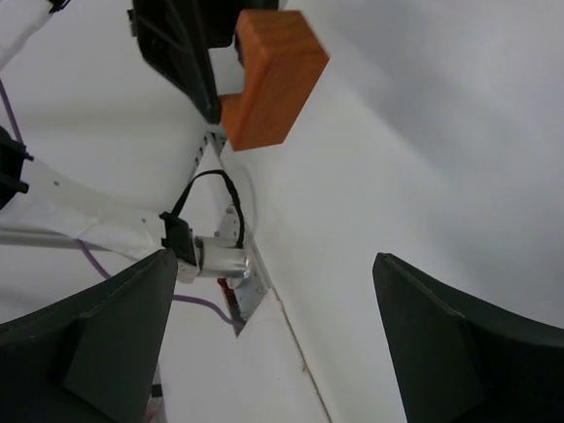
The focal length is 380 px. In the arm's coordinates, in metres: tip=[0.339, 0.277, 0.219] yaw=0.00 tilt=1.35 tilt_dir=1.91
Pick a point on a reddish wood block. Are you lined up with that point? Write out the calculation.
Reddish wood block: at (284, 55)
Going straight down, the gripper lands at: (540, 287)
Offset right in the picture ~ 0.023 m, ignoring height (the point only appears left of the landing spot because of the viewpoint)
Offset up in the picture ~ 0.076 m
Picture right, in the arm's axes = (cos(yaw), sin(yaw)) = (cos(0.00), sin(0.00)) = (1.000, 0.000)
Picture up, in the arm's axes = (-sin(yaw), cos(yaw)) = (0.000, 1.000)
Move = offset right * picture right + offset up * picture up = 0.023 * (1.000, 0.000) + 0.076 * (0.000, 1.000) = (0.023, 0.076) m
New position = tip + move = (0.339, 0.277) + (0.023, 0.076) = (0.362, 0.353) m
Length of the move = sqrt(0.023**2 + 0.076**2) = 0.079 m
Lined up (within 0.02 m)? 0.079 >= 0.02, so no
